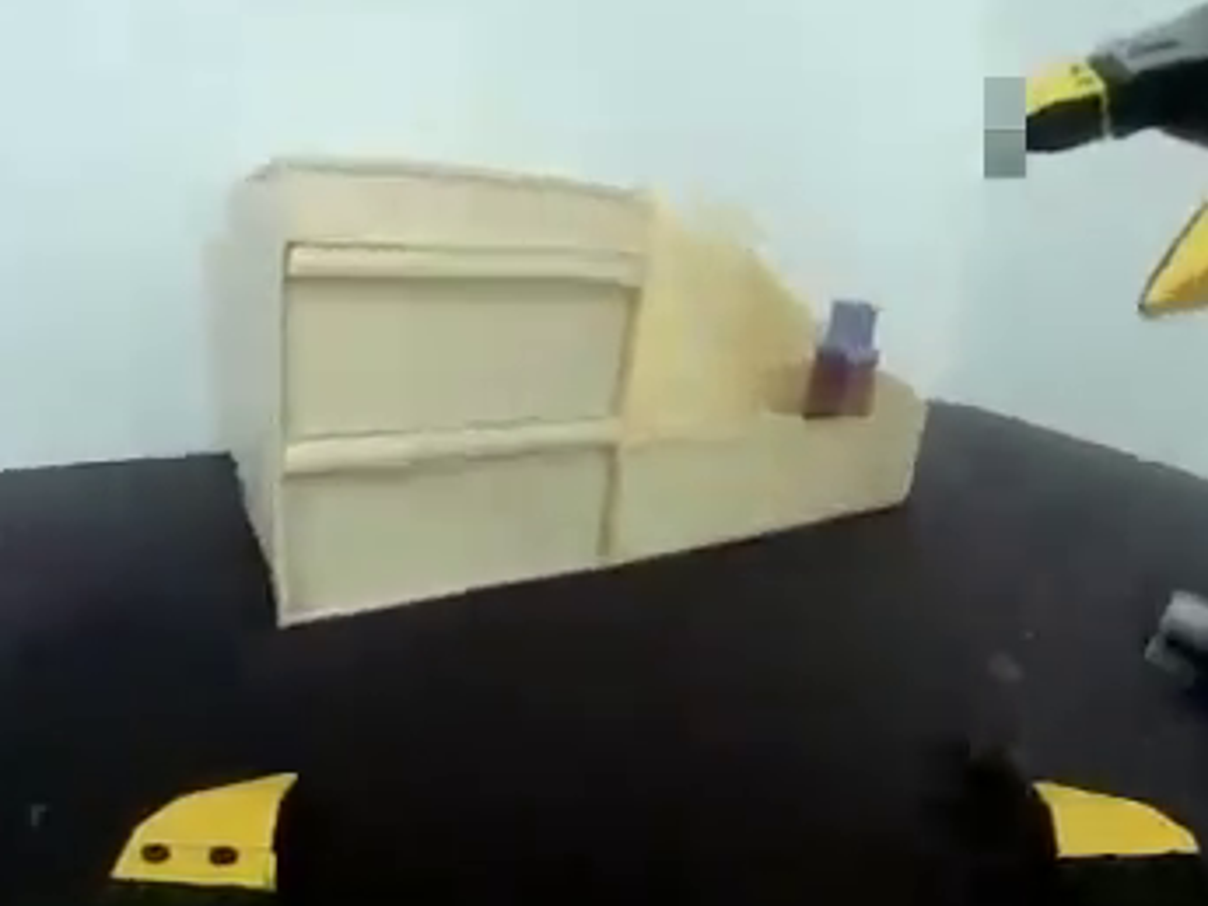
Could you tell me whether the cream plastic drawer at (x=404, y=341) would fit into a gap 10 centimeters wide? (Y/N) Y
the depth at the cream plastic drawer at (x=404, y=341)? 22.2 centimeters
